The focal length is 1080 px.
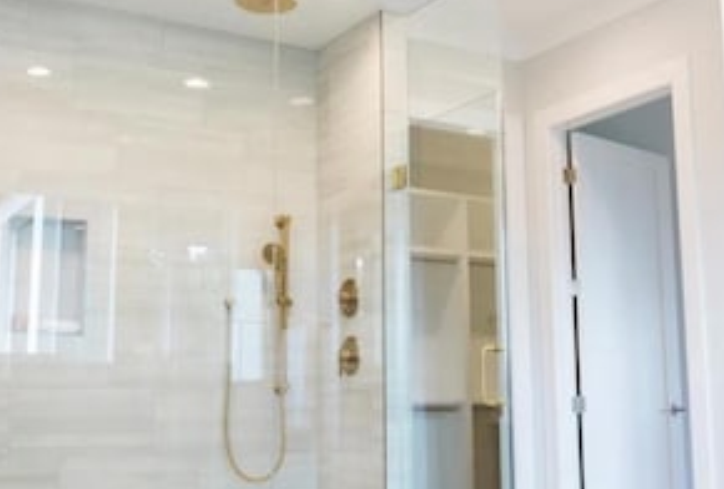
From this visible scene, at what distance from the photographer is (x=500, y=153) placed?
14.0 ft

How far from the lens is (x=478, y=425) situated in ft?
14.0

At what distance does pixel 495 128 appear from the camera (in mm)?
4298

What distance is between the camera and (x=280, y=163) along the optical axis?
4.74 meters

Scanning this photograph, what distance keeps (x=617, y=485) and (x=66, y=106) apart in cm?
323

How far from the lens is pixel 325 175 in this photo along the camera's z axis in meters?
4.66

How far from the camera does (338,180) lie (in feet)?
15.2

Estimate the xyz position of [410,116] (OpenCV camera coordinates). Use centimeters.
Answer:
(20, -53, 444)

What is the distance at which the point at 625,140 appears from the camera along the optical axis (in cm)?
623

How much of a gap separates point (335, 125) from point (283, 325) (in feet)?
2.93

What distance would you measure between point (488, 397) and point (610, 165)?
2.05m

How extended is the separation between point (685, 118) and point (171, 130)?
2275 mm

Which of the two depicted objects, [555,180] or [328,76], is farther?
[555,180]

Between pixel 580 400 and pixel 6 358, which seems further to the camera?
pixel 580 400

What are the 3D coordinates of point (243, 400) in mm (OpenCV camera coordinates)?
(-506, 673, 4680)

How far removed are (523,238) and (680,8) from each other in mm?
1432

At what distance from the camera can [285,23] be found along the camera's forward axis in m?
4.52

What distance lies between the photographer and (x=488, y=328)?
166 inches

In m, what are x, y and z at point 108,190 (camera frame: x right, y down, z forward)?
(-1.07, -0.23, 4.67)

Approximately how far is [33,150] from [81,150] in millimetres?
202

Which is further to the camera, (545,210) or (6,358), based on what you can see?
(545,210)
